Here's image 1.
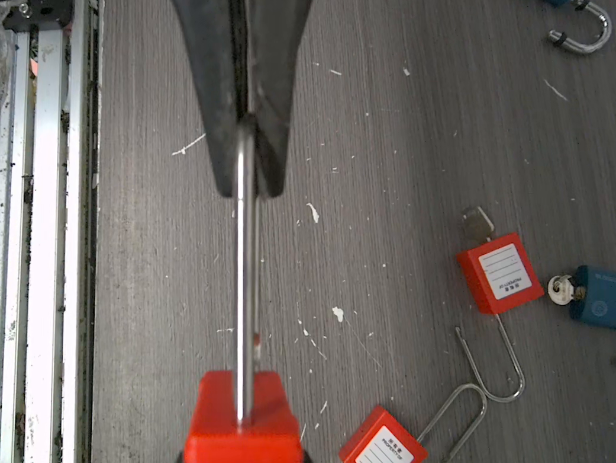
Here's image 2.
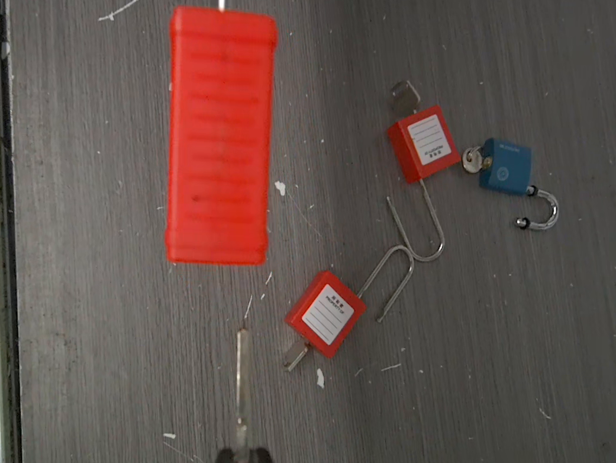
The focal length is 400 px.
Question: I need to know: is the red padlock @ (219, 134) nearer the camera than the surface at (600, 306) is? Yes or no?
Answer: yes

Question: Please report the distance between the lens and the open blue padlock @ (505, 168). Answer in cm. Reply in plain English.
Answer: The camera sees the open blue padlock @ (505, 168) at a depth of 35.3 centimetres.

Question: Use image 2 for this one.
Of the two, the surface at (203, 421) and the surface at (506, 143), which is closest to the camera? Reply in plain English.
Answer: In the depth comparison of the surface at (203, 421) and the surface at (506, 143), the closer one is the surface at (203, 421).

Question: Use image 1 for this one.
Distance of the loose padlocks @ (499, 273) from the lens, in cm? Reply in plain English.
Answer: Measured from the camera, the loose padlocks @ (499, 273) is 30.8 centimetres away.

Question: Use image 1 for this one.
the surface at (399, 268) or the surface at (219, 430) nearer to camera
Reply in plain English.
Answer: The surface at (399, 268) and the surface at (219, 430) differ in depth, and the closer of them is the surface at (219, 430).

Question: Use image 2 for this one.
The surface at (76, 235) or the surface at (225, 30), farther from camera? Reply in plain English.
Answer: Of the surface at (76, 235) and the surface at (225, 30), the one with the larger depth is the surface at (76, 235).

